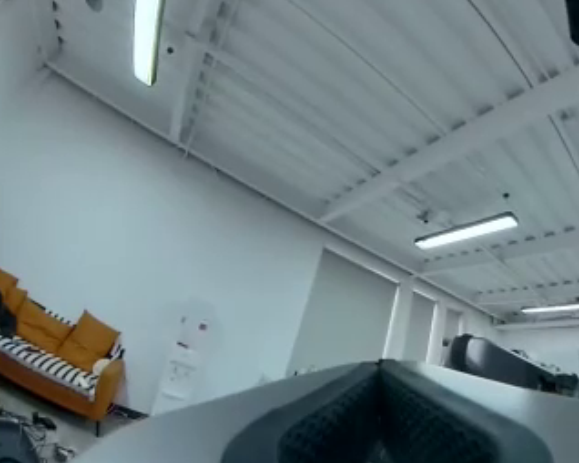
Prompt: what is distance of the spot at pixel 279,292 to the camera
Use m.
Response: around 3.18 m

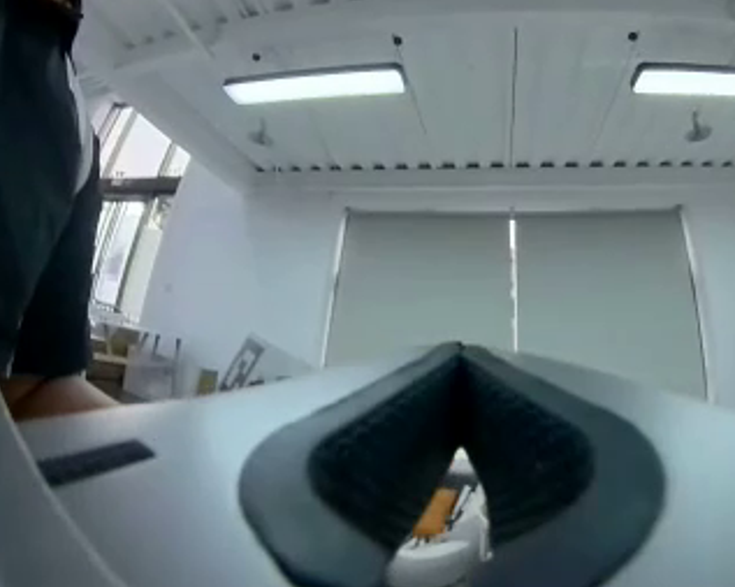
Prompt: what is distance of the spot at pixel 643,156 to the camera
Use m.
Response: around 2.26 m

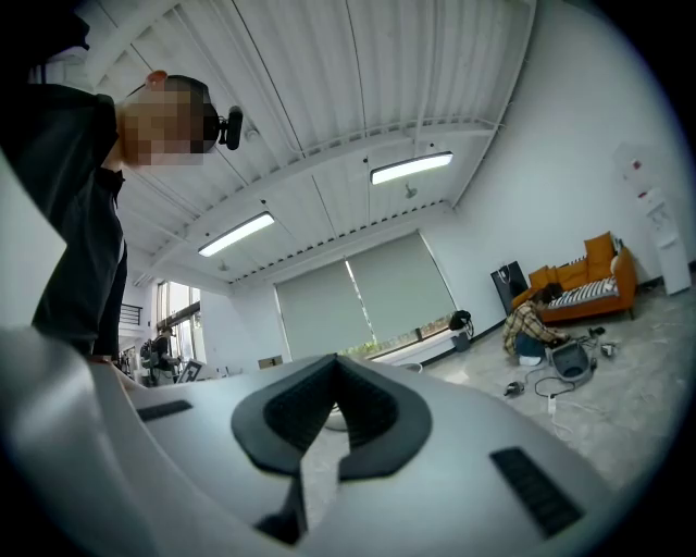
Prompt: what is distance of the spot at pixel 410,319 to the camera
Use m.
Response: around 2.94 m

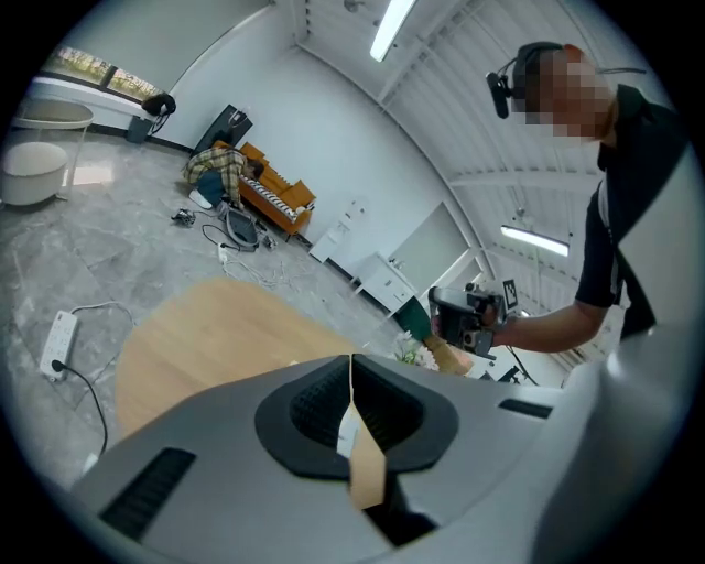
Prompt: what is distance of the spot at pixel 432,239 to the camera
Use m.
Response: around 3.22 m

